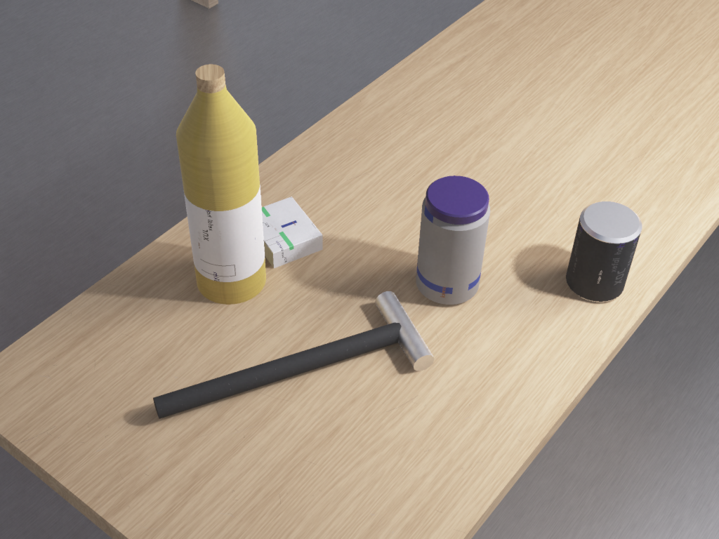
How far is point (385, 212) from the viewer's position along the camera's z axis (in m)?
1.355

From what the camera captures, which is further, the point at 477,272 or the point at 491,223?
the point at 491,223

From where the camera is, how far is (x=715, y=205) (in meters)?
1.379

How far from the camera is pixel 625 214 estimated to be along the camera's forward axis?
1196 millimetres

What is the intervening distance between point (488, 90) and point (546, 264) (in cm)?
39.0

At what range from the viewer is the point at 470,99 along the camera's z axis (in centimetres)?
154.5

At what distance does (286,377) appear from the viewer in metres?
1.136

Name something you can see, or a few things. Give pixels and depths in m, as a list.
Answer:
- can [603, 250]: 1.178 m
- box [288, 233]: 1.281 m

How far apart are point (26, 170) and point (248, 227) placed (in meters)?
1.600

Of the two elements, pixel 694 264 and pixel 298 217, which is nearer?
pixel 298 217

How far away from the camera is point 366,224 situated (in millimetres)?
1338

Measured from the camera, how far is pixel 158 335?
1191 mm

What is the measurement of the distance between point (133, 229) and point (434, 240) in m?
1.408

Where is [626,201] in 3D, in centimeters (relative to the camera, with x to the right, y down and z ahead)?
(37.2, -9.4, 138.0)

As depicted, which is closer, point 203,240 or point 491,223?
point 203,240

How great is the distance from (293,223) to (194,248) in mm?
158

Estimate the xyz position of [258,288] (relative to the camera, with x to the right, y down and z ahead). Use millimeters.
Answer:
(-126, 24, 1238)

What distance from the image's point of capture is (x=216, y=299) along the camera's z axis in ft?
4.023
